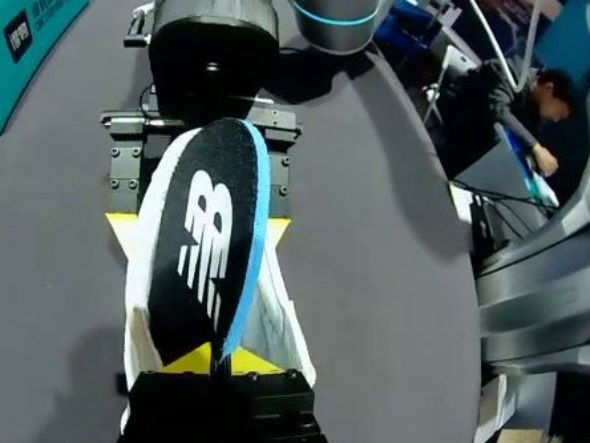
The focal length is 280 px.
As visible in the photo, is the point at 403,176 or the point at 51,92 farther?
the point at 403,176

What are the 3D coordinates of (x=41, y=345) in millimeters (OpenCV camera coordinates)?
(-186, 93, 132)

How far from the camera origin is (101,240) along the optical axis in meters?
0.185

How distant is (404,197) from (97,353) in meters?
0.362

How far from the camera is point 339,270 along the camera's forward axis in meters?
0.260

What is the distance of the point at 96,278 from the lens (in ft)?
0.566

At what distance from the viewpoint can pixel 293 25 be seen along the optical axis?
441mm

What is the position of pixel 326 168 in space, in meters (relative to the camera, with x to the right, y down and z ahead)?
(0.035, -0.058, 0.305)

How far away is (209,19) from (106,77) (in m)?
0.253

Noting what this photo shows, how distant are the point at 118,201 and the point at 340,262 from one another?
197 millimetres

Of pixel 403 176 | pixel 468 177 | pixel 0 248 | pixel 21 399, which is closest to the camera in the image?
pixel 21 399

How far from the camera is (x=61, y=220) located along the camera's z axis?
0.175 m

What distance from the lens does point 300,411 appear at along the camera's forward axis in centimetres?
7.2

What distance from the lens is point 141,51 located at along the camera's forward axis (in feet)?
0.933

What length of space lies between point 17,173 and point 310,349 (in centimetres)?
32.1

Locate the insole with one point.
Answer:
(206, 244)

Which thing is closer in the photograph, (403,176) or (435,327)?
(435,327)

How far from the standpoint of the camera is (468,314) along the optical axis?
1.038 ft
